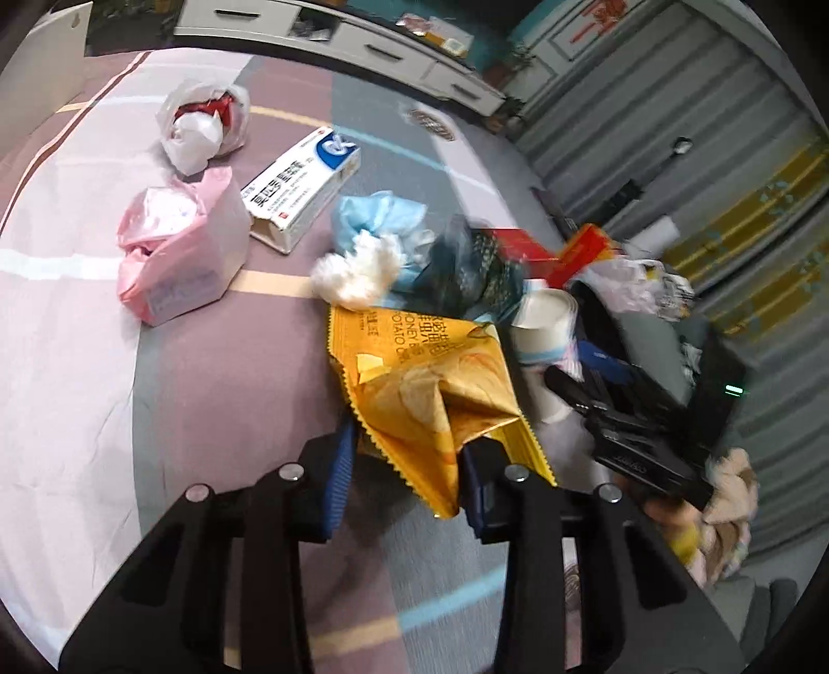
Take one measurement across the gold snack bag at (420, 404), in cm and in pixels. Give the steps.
True span ~ 5.2 cm
Endpoints: (364, 427), (506, 370)
Span in pixels = sqrt((506 - 364)**2 + (427 - 370)**2) = 153 px
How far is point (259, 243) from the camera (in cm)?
17.8
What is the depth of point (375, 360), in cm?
12.9
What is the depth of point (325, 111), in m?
0.283
